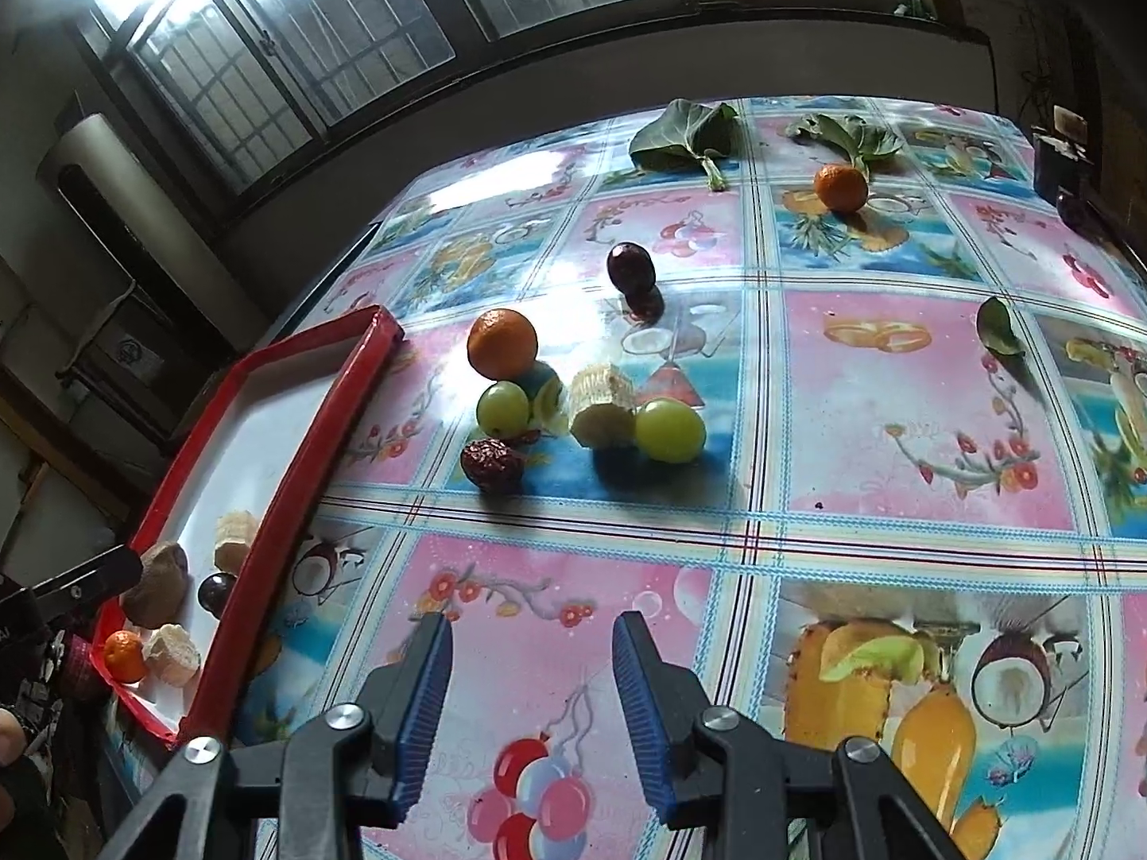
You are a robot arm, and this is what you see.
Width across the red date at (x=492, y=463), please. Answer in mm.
27 millimetres
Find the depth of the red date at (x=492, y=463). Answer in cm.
19 centimetres
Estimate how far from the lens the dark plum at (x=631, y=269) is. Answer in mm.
224 millimetres
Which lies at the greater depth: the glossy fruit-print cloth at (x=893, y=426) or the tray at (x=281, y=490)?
the tray
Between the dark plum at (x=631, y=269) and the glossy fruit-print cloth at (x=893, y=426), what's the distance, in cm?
15 centimetres
